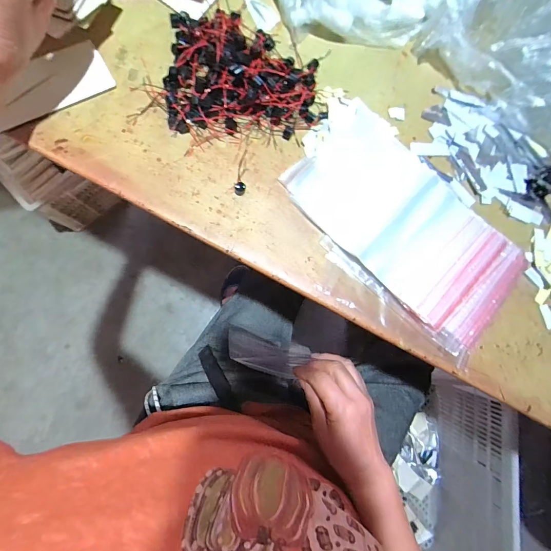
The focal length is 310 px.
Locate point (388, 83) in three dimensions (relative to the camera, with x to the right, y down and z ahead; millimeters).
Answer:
(139, -236, 380)

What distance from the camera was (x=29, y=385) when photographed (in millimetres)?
957

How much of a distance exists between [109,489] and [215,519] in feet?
0.257

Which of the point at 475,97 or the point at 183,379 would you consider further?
the point at 183,379

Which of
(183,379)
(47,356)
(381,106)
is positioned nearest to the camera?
(381,106)

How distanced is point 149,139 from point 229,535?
1.225ft

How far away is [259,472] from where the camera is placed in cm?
28.0

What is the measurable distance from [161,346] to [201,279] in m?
0.257

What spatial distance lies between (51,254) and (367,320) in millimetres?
1118

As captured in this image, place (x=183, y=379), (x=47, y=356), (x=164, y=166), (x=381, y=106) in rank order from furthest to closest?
1. (x=47, y=356)
2. (x=183, y=379)
3. (x=381, y=106)
4. (x=164, y=166)

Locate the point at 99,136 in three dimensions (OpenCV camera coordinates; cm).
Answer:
(-19.1, -15.2, 33.6)

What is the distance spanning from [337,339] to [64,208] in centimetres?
94.5

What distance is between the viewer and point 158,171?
33.5cm

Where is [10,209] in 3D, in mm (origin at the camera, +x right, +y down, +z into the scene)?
(-899, -225, 1047)

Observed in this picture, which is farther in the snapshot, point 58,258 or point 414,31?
point 58,258

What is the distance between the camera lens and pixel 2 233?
3.451 feet

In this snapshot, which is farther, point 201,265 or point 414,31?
point 201,265

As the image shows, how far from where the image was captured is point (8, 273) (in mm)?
1034

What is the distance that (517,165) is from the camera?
37.8 centimetres

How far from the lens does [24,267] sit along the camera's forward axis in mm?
1044

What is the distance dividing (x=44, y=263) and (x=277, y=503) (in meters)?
1.140

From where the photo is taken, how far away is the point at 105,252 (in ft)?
3.349

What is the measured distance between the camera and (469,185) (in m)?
0.368
